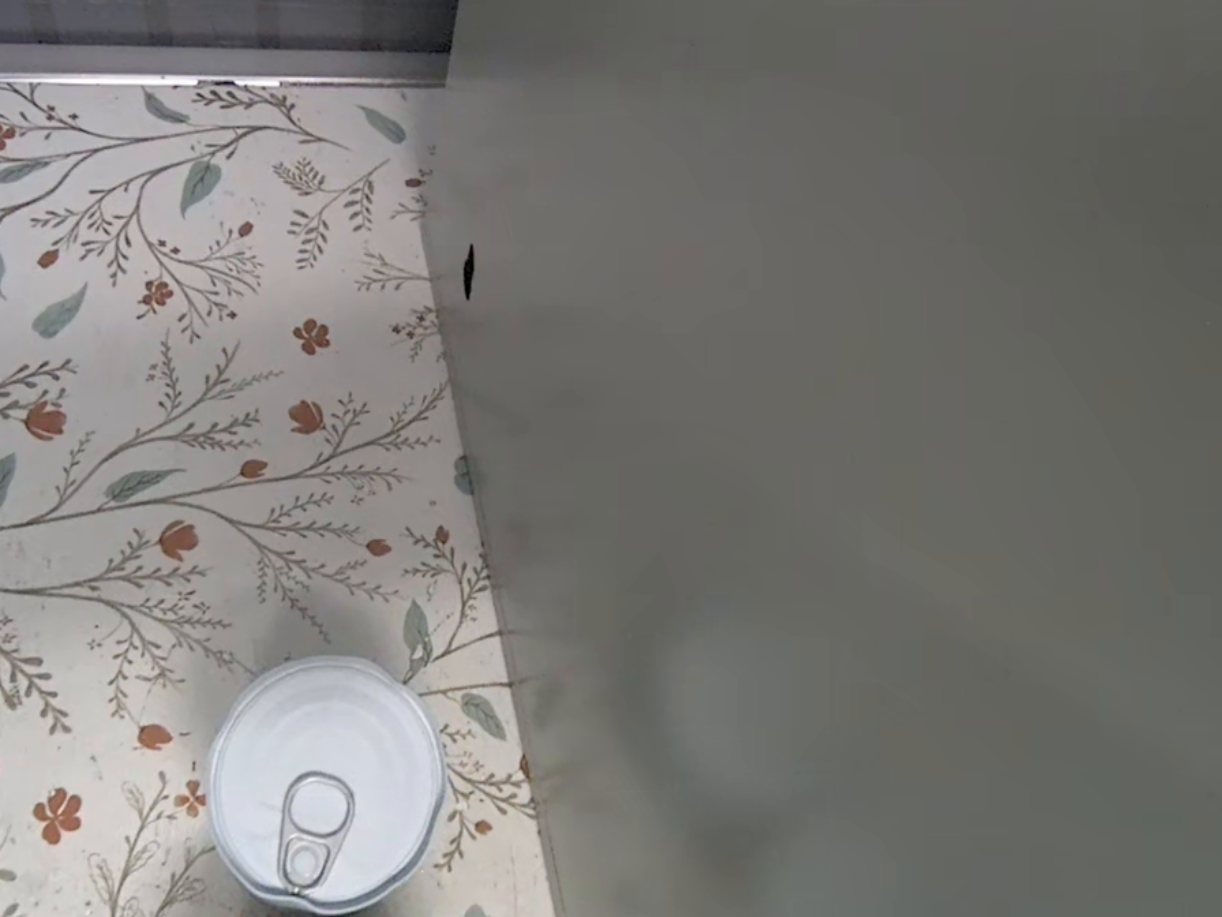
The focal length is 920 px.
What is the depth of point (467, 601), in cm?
38.4
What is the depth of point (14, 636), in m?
0.346
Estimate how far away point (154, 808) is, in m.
0.332
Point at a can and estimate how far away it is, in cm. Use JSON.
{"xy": [328, 770], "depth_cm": 29.1}
